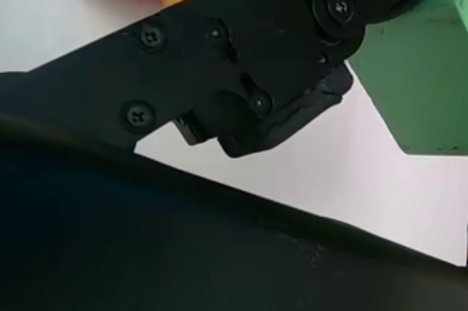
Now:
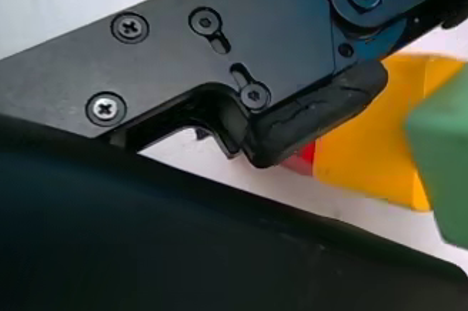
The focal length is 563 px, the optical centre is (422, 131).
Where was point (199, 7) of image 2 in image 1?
on the gripper
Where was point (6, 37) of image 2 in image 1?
out of view
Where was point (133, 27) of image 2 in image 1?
on the gripper
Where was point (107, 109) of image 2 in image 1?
on the gripper
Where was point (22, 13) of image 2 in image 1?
out of view
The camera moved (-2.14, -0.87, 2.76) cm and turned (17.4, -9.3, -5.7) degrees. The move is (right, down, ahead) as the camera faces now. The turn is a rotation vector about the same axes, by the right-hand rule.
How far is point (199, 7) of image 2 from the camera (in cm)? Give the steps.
In image 1: it moves with the camera, so can't triangulate
Estimated depth ~ 7.7 cm
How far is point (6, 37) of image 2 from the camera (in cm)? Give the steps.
In image 1: out of view, so can't triangulate
Estimated depth ~ 16.9 cm
